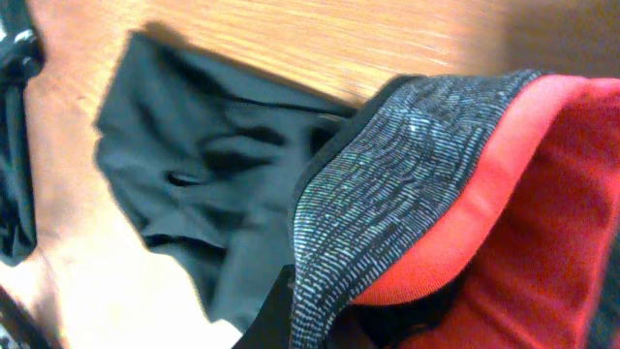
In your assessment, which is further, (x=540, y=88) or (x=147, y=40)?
(x=147, y=40)

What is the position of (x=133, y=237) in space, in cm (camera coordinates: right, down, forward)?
(-19.2, 7.1, 34.5)

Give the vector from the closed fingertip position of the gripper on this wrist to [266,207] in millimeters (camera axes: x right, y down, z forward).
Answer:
(-29, -9, 137)

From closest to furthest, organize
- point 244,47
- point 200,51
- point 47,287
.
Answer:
point 244,47 < point 200,51 < point 47,287

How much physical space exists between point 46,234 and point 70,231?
7.0 cm

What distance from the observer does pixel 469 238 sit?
0.08 meters

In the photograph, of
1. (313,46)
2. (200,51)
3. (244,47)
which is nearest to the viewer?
(313,46)

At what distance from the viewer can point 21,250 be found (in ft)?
1.52

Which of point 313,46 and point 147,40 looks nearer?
point 313,46

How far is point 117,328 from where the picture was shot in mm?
388

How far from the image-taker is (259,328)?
6.5 cm

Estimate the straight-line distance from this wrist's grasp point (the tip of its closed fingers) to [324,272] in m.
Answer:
0.03

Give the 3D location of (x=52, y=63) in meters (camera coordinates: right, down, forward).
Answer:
(-0.304, -0.131, 0.372)

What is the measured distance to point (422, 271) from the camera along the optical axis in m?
0.08

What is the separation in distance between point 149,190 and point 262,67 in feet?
0.48

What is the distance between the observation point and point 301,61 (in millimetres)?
219

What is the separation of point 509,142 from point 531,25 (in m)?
0.11

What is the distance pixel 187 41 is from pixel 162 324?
0.29m

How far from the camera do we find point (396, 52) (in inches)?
7.45

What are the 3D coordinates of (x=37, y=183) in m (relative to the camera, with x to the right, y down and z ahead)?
(-0.376, 0.015, 0.434)

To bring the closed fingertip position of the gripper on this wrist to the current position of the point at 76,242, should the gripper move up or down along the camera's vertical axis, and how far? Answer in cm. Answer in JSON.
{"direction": "down", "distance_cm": 5.6}

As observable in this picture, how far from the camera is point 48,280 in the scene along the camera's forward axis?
0.46 m

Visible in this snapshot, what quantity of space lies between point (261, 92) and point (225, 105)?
3.3 centimetres

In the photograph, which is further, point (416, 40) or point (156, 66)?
point (156, 66)

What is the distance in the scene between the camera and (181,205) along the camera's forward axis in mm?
260

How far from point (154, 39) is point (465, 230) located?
0.30 m

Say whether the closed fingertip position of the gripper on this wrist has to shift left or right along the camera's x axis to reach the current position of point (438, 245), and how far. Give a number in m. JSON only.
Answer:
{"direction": "right", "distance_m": 0.034}
